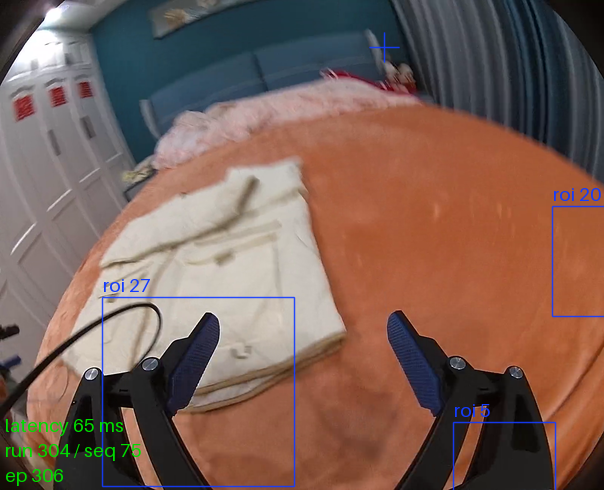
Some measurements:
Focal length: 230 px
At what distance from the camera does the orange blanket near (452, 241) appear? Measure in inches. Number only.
10.1
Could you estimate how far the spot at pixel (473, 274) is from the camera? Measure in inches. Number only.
8.3
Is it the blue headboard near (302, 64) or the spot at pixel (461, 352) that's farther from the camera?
blue headboard near (302, 64)
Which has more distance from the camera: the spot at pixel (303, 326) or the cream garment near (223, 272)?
cream garment near (223, 272)
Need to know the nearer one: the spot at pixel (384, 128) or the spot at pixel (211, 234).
spot at pixel (211, 234)
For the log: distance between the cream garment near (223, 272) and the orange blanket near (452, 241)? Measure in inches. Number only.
11.7
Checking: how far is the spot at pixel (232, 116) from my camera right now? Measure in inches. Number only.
48.1
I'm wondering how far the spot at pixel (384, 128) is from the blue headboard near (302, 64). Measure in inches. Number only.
46.3
